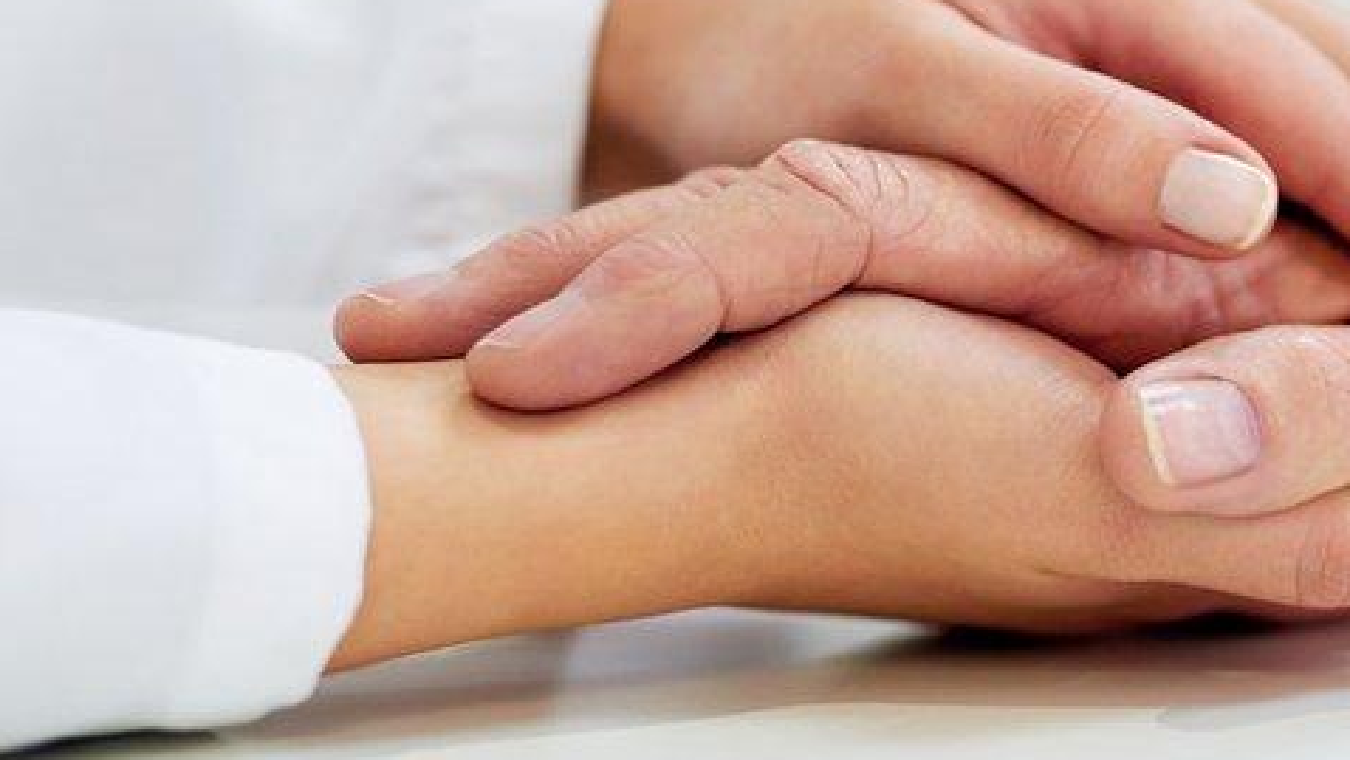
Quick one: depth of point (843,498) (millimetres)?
643
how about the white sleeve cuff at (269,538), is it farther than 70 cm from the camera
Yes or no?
No.
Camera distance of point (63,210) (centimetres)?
76.2
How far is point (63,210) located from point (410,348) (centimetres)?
15.5
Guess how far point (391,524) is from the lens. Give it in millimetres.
598
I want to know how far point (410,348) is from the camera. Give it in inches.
25.2
